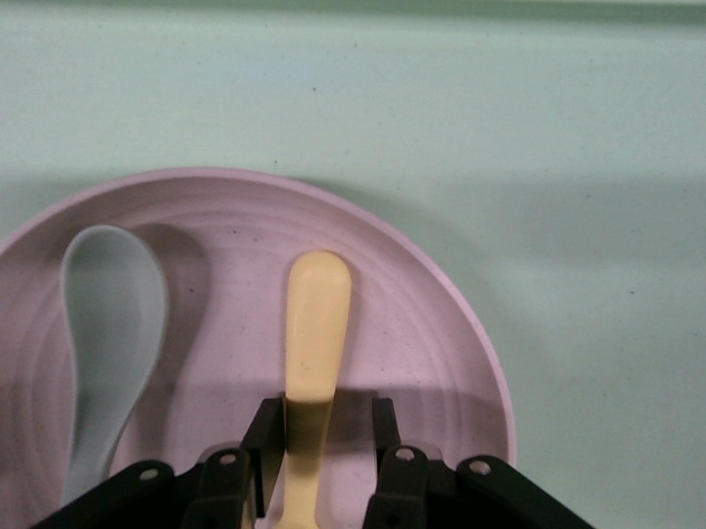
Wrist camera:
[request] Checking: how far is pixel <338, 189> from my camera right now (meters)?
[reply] 0.152 metres.
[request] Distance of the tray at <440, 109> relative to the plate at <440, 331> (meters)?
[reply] 0.077 metres.
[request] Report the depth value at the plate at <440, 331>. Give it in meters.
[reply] 0.150 metres.
